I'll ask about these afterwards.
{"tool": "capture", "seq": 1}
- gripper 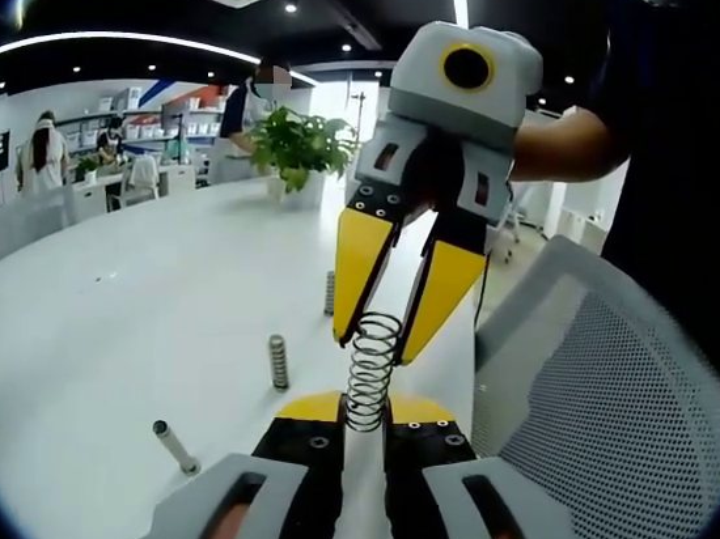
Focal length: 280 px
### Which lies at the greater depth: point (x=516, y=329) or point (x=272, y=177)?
Point (x=272, y=177), it's more distant.

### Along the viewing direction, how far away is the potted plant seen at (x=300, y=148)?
It's 74.6 centimetres away.

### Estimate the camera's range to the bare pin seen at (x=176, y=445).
Estimated at 12.1 centimetres.

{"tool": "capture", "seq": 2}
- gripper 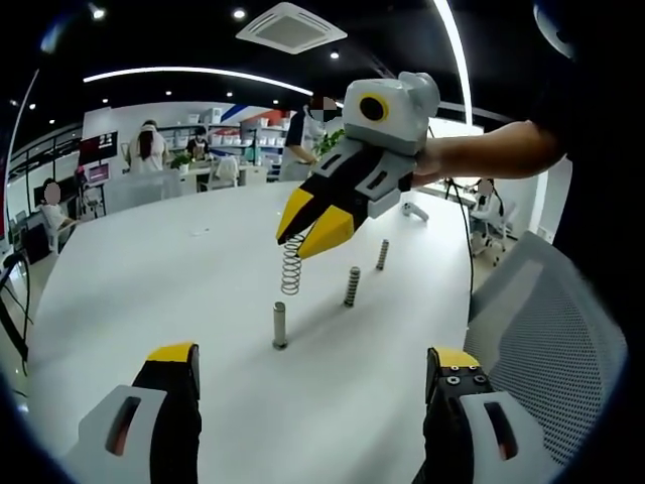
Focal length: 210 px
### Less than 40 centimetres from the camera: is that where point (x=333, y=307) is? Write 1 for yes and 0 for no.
1

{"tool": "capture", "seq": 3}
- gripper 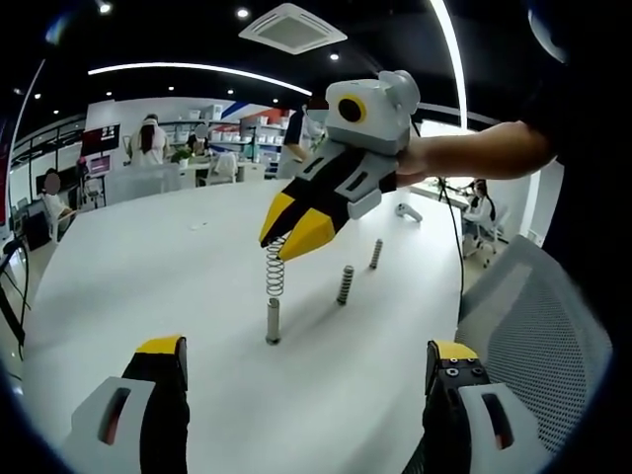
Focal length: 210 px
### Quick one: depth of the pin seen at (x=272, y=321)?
The camera is 19.6 centimetres from the pin seen at (x=272, y=321).

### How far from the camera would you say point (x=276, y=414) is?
It's about 13.3 centimetres away.

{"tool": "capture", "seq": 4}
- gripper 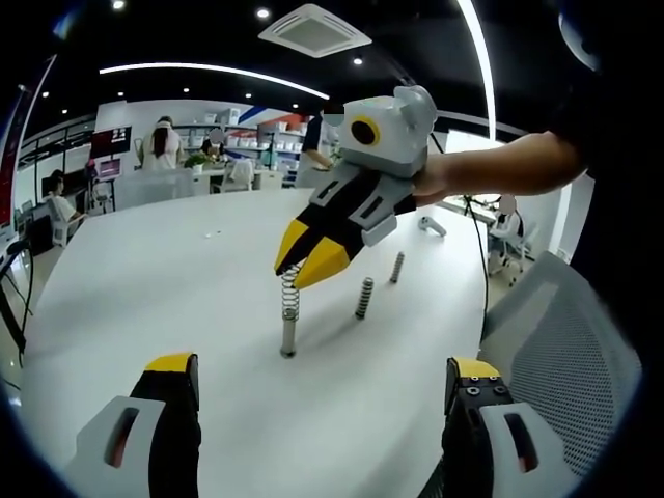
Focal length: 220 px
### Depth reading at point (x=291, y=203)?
The depth is 93.4 centimetres.

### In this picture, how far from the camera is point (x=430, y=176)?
That's 19.2 centimetres.

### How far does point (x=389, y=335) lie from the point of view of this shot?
Depth: 26.0 centimetres.

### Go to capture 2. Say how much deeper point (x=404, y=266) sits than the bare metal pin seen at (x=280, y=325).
About 21.4 centimetres further away.

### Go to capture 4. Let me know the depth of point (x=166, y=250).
Estimated at 38.1 centimetres.

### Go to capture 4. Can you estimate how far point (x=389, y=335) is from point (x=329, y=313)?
I'd say 8.5 centimetres.

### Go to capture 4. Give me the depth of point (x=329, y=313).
28.9 centimetres from the camera.

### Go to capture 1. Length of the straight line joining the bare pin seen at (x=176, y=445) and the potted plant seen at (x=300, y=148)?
They're about 78.1 centimetres apart.

